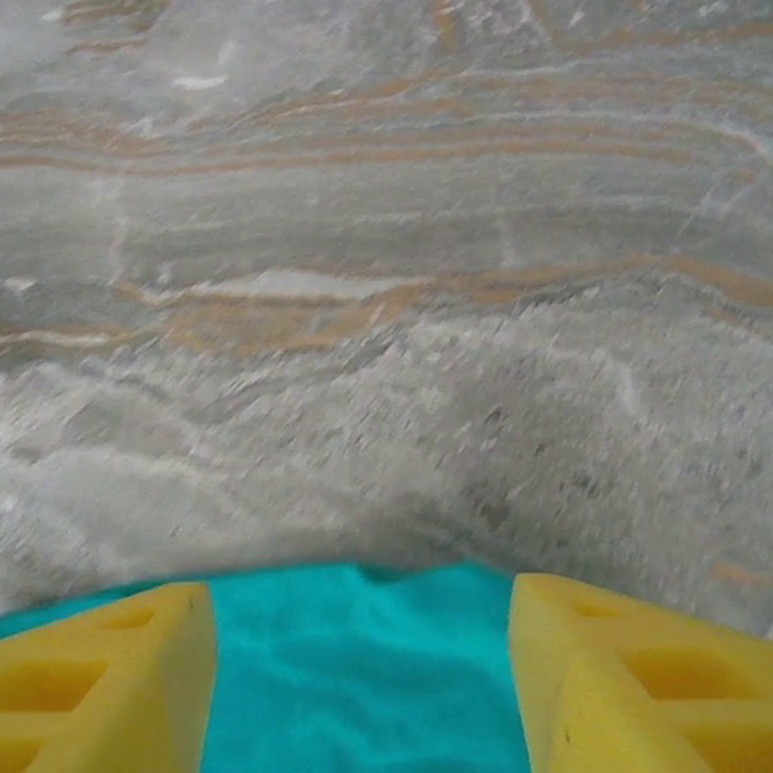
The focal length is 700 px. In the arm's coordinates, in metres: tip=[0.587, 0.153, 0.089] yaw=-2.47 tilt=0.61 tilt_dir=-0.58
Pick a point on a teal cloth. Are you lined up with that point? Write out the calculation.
Teal cloth: pixel (355, 668)
Spot straight below the gripper: (423, 545)
Offset right in the picture ~ -0.016 m
Offset up in the picture ~ -0.027 m
Picture right, in the arm's axes = (cos(yaw), sin(yaw)) = (cos(-2.47), sin(-2.47)) = (-0.783, -0.622)
Picture up, in the arm's axes = (-sin(yaw), cos(yaw)) = (0.622, -0.783)
Move = offset right * picture right + offset up * picture up = -0.016 * (-0.783, -0.622) + (-0.027) * (0.622, -0.783) = (-0.004, 0.031) m
New position = tip + move = (0.587, 0.153) + (-0.004, 0.031) = (0.583, 0.184) m
Distance to move = sqrt((-0.004)**2 + 0.031**2) = 0.031 m
Lined up (within 0.02 m)? 0.031 >= 0.02, so no
